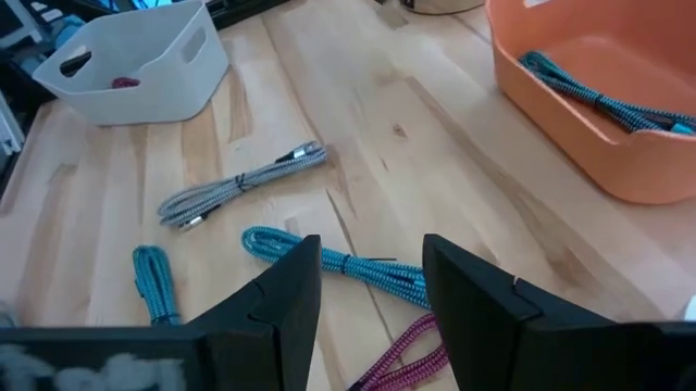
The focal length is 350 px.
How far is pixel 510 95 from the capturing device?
0.311 m

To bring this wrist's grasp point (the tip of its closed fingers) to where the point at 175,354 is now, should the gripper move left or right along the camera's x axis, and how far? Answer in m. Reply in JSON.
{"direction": "left", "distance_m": 0.027}

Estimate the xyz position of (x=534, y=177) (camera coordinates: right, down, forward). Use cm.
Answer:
(14.2, -1.2, 26.6)

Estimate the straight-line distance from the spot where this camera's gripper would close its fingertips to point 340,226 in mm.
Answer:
173

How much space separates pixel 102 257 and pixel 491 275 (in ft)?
1.165

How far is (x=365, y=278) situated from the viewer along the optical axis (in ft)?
0.787

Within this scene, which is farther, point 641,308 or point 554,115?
point 554,115

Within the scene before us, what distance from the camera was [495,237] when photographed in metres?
0.246

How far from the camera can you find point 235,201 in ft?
1.066

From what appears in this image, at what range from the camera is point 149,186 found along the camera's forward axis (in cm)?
36.7

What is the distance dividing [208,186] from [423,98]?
8.79 inches

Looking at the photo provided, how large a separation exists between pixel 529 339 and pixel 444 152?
0.834 feet

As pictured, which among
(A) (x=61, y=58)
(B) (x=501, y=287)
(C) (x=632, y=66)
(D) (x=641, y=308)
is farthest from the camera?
(A) (x=61, y=58)

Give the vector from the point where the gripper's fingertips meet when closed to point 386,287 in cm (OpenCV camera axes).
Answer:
(1.6, 4.3, 12.4)

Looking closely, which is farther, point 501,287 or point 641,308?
point 641,308

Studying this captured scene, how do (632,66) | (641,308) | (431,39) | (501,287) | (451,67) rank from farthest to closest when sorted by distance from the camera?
(431,39), (451,67), (632,66), (641,308), (501,287)

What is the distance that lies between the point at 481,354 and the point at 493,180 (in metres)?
0.220

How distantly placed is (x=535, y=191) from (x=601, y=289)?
0.078 m

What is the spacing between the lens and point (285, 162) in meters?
0.311

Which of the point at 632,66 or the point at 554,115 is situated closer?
the point at 554,115

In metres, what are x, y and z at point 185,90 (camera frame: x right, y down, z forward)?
(-0.183, -0.117, 0.401)

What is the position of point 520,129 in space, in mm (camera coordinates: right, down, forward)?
(146, -54, 296)

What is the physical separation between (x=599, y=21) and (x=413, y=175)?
22.6 cm

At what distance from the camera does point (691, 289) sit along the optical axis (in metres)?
0.199

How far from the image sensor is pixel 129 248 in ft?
1.055

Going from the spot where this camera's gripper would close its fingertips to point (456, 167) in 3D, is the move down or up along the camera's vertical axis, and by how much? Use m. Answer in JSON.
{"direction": "up", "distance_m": 0.039}

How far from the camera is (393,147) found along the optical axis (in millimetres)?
319
